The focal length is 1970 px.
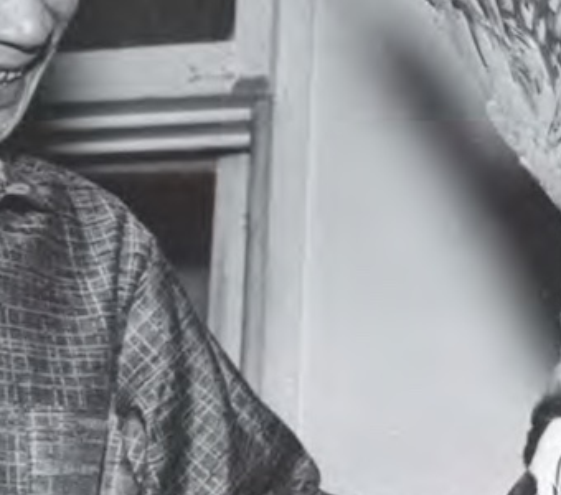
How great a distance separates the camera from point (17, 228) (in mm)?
1478

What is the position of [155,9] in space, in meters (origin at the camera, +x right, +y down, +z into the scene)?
(-0.15, -0.28, 2.35)

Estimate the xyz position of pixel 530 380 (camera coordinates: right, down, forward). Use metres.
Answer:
(0.26, 0.14, 2.03)

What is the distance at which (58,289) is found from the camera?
4.89 ft

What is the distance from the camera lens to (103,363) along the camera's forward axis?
4.90 ft

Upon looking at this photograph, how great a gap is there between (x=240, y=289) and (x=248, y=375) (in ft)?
0.34

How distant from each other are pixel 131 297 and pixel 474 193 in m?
0.65

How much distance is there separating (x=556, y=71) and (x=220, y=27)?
2.61 ft

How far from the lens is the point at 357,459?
207 cm

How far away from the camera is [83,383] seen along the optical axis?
4.82 feet

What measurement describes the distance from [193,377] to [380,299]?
578 millimetres

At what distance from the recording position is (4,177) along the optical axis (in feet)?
4.85

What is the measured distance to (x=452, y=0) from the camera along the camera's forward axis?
154cm

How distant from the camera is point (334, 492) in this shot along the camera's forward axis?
6.79ft

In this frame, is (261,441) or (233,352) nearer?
(261,441)

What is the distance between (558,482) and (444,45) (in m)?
0.83

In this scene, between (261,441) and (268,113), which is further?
(268,113)

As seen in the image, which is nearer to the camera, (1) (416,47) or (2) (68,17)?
(2) (68,17)

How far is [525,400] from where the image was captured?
6.63ft

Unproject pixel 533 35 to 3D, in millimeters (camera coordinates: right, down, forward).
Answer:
(198, -166, 1538)

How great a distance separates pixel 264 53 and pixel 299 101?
0.22 ft
